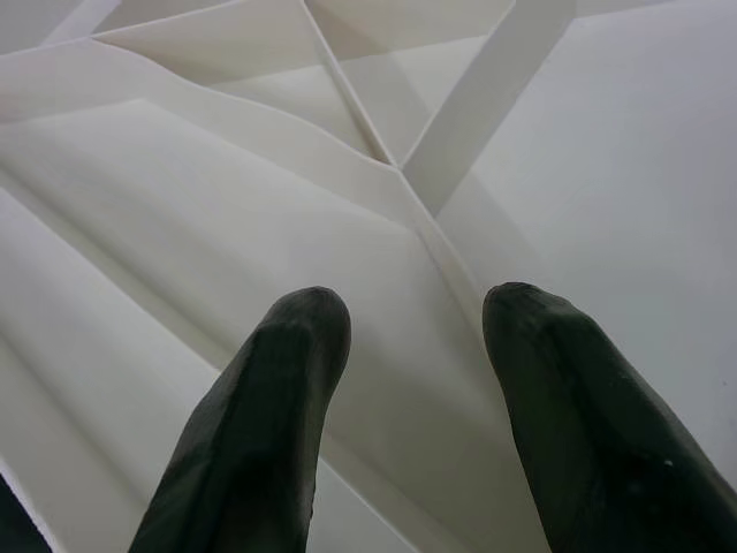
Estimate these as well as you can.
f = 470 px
[request] Pixel x=320, y=269 to pixel x=295, y=323, how far?
Options: 4.8 inches | 3.2 inches
[reply] 3.2 inches
[request] the depth at pixel x=320, y=269?
Options: 3.5 inches | 6.2 inches | 11.2 inches
[reply] 6.2 inches
[request] Hey, which is nearer the camera, pixel x=295, y=323 or pixel x=457, y=169?
Options: pixel x=295, y=323 | pixel x=457, y=169
[reply] pixel x=295, y=323
[request] Need the closer of pixel x=137, y=236 and pixel x=397, y=176 to the camera.
Options: pixel x=397, y=176 | pixel x=137, y=236
[reply] pixel x=397, y=176
[request] Figure out whether pixel x=516, y=250 or pixel x=564, y=393 is nearer the camera.
Options: pixel x=516, y=250 | pixel x=564, y=393
[reply] pixel x=564, y=393
[request] What's the length of the vector from pixel x=397, y=176 to pixel x=457, y=169?
Options: 0.4 inches | 0.2 inches | 0.9 inches
[reply] 0.9 inches
